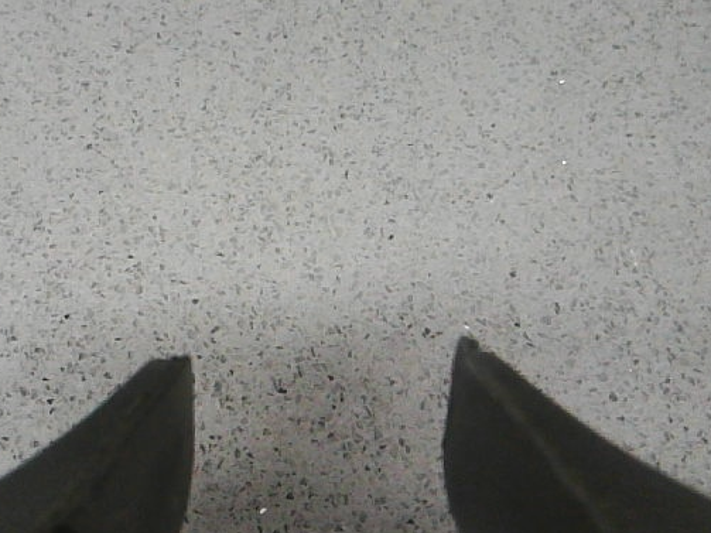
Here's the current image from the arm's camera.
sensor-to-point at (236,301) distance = 26 cm.
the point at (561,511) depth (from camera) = 8 cm.
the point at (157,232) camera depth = 26 cm.
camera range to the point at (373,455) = 24 cm.
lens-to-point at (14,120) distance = 27 cm.
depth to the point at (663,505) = 8 cm.
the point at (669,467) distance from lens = 25 cm.
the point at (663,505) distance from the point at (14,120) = 27 cm.
